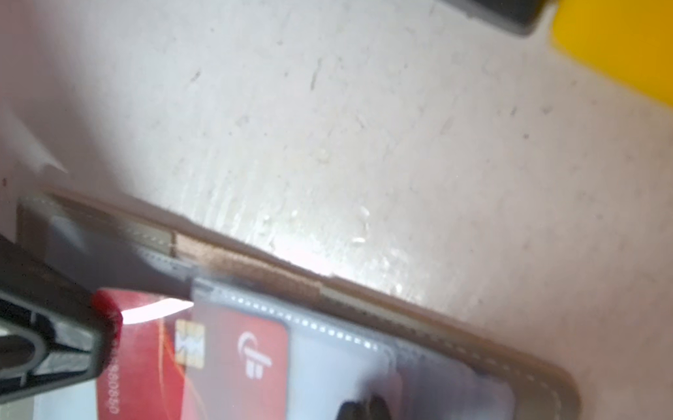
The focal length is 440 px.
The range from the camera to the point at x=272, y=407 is 4 inches.
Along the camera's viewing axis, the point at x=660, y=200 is 3 inches out.
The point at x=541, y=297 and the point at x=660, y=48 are 2 inches apart.
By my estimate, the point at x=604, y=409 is 3 inches from the camera.
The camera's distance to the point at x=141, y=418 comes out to 5 inches.
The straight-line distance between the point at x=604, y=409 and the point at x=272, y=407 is 3 inches.
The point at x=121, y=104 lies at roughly 5 inches from the camera.
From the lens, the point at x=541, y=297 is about 3 inches away.
